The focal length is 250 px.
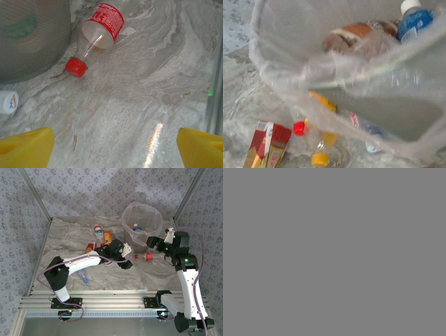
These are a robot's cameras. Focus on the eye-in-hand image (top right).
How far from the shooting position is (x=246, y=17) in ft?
2.560

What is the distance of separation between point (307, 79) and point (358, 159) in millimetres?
319

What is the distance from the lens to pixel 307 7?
0.327m

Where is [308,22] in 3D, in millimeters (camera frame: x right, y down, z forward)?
(-32, -76, 326)

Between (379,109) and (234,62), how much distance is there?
2.725 feet

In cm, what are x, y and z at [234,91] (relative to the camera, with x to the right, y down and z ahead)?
(-31.0, 2.5, 81.7)

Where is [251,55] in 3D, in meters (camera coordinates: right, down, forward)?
(-0.077, -0.026, 0.246)

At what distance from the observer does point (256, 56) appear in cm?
23.6

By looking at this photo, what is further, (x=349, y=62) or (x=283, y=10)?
(x=283, y=10)

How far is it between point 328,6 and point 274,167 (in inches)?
13.79

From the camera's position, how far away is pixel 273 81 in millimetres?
200

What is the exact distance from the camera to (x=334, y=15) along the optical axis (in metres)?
0.352

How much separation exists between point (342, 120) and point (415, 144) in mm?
60

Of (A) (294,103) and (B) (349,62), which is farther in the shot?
(A) (294,103)

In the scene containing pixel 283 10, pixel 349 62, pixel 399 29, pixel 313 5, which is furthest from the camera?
pixel 399 29

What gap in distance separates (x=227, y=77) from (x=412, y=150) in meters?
0.813

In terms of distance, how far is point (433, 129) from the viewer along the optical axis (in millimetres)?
184

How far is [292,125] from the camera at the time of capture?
0.591 m

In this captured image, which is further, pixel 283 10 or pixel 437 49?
pixel 283 10

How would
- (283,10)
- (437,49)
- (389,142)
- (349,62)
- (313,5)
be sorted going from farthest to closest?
(313,5), (283,10), (389,142), (349,62), (437,49)

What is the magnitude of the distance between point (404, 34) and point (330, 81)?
0.747 feet

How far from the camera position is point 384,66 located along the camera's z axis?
0.145 m

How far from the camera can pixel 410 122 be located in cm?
17.6
